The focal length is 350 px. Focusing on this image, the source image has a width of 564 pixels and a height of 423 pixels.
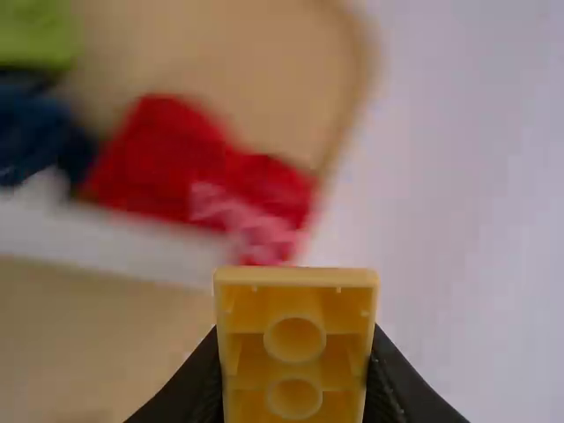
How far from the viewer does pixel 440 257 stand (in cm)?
22.6

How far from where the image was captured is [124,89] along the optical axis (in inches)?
6.09

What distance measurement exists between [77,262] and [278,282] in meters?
0.122

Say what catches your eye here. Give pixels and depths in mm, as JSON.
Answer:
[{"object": "yellow block", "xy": [297, 344], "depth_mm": 77}]

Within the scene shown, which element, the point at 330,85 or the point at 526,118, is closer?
the point at 330,85

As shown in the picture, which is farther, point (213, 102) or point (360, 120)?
point (360, 120)

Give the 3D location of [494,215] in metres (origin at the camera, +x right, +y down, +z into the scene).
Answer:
(0.144, 0.000, 0.240)

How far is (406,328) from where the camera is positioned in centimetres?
22.1

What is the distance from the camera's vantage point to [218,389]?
0.072 meters

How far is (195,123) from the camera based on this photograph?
142mm

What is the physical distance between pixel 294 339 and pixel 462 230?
0.193m

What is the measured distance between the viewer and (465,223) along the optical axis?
0.760 ft

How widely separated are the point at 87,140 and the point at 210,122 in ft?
0.163

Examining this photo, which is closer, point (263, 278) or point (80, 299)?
point (263, 278)

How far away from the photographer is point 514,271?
250mm

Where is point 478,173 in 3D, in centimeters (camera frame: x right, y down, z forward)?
(12.8, -2.8, 23.2)

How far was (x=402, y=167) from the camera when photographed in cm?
21.2

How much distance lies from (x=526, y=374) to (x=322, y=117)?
25.2 centimetres
